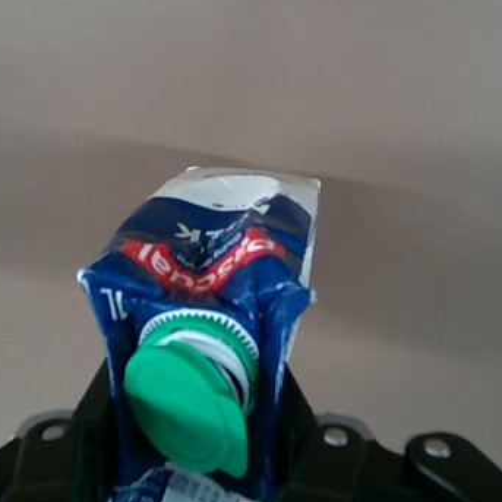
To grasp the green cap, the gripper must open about 3.2 cm.
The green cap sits 13.4 cm from the camera.
